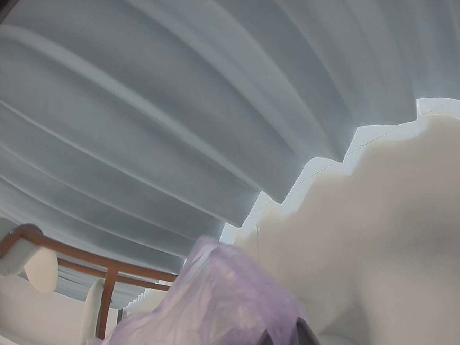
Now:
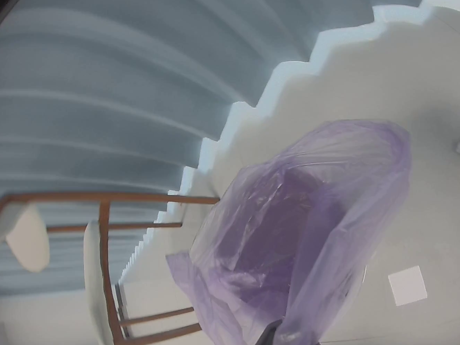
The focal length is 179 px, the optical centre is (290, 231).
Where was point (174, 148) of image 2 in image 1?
[196, 225]
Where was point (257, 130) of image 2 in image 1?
[279, 227]
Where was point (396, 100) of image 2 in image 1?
[436, 224]
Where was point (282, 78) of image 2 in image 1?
[313, 174]
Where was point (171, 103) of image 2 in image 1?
[193, 186]
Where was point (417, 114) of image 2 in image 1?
[459, 245]
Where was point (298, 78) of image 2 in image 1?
[329, 178]
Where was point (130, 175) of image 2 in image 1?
[150, 237]
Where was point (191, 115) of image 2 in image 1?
[214, 201]
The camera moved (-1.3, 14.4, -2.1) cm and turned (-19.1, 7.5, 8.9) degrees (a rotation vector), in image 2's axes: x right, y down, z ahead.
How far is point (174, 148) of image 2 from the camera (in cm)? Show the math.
In image 1: (196, 225)
Lens distortion: too large to triangulate
Depth by eye ≈ 54.2 cm
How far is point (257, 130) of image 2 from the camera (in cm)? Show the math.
In image 1: (279, 227)
Lens distortion: too large to triangulate
Depth by eye ≈ 52.2 cm
